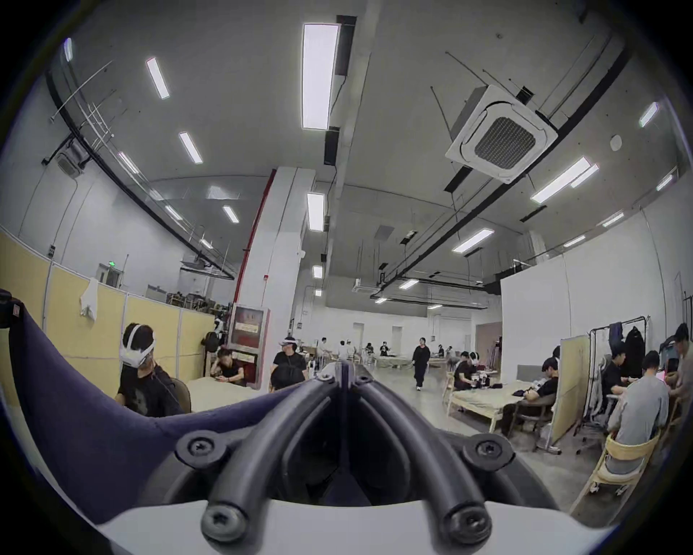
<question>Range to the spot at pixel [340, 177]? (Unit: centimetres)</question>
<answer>369.4 cm</answer>
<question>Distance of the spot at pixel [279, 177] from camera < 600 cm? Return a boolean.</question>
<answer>true</answer>
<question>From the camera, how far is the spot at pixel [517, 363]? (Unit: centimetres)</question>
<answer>349.8 cm</answer>
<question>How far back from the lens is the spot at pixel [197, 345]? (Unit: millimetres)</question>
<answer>2552 mm</answer>
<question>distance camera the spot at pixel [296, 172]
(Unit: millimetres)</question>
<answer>4686 mm</answer>
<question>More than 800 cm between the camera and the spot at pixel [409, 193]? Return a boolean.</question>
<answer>false</answer>
